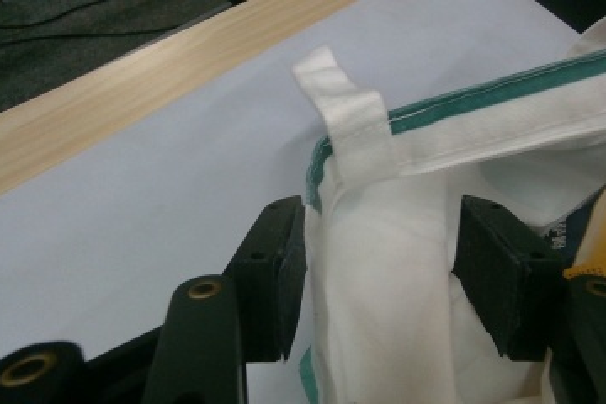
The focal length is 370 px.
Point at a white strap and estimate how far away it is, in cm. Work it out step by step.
Location: (350, 105)
Edge pixels: (327, 124), (381, 100)
Size in the image = sqrt((381 - 327)**2 + (124 - 100)**2) = 59 px
Real size ~ 2.2 cm
Distance from the camera = focal length * real size / size in the image = 370 * 2.2 / 59 = 13.8 cm
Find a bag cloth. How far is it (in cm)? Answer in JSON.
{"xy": [520, 140], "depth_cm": 15.0}
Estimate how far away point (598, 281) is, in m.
0.07
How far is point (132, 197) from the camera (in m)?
0.22
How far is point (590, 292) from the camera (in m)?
0.07
